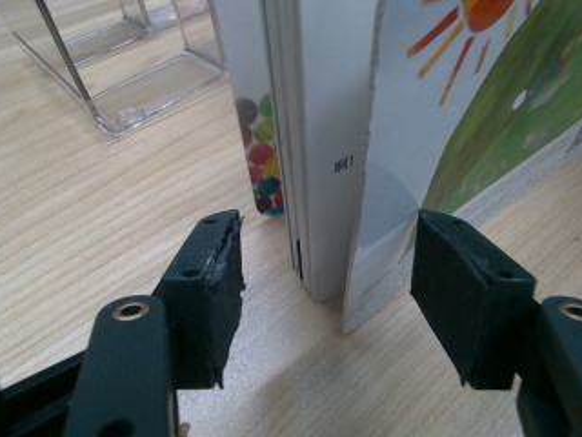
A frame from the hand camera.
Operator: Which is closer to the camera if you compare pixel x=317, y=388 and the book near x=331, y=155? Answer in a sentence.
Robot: Pixel x=317, y=388 and the book near x=331, y=155 differ in depth, and the closer of them is the book near x=331, y=155.
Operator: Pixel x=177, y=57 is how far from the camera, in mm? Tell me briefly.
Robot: The depth of pixel x=177, y=57 is 268 millimeters.
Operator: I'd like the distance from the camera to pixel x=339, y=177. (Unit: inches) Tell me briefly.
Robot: From the lens, pixel x=339, y=177 is about 4.2 inches away.
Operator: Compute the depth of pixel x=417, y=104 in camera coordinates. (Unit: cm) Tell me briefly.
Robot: Pixel x=417, y=104 lies at roughly 7.1 centimeters from the camera.
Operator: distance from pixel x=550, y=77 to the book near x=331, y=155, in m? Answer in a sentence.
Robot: Taking depth into account, pixel x=550, y=77 and the book near x=331, y=155 are 0.073 meters apart.
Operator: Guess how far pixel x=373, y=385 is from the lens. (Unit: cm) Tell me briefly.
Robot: The camera is separated from pixel x=373, y=385 by 12.0 centimeters.
